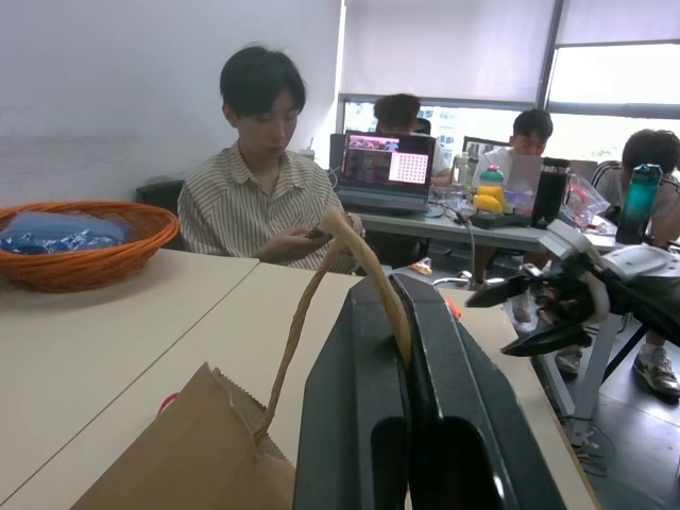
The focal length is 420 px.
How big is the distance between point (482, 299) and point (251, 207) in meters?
0.608

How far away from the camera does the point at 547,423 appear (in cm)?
39.1

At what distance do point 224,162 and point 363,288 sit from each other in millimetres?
922

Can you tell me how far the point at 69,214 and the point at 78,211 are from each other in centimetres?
2.4

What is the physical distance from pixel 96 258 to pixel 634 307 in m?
0.644

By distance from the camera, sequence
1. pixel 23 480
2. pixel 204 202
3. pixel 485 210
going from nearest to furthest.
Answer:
pixel 23 480 → pixel 204 202 → pixel 485 210

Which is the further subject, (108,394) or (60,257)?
(60,257)

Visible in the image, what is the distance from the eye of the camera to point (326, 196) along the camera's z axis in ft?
3.478

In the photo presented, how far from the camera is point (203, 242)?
922mm

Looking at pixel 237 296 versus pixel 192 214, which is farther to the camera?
pixel 192 214

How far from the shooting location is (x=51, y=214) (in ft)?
2.310

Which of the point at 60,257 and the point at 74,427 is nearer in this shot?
the point at 74,427

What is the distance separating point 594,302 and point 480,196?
1005mm

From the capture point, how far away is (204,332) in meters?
0.532

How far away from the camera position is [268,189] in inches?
37.75

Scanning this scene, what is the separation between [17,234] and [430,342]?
28.40 inches

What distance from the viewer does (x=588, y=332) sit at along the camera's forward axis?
417 millimetres

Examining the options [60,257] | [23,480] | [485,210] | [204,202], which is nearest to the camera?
[23,480]

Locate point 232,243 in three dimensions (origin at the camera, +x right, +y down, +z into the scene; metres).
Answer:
(-0.240, -0.027, 0.932)

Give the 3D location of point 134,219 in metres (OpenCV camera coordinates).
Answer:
(-0.450, -0.080, 0.913)

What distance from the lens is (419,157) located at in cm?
140.0

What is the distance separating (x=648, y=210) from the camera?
3.478 ft

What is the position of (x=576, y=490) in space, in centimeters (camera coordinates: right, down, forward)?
(18.9, 18.8, 33.3)
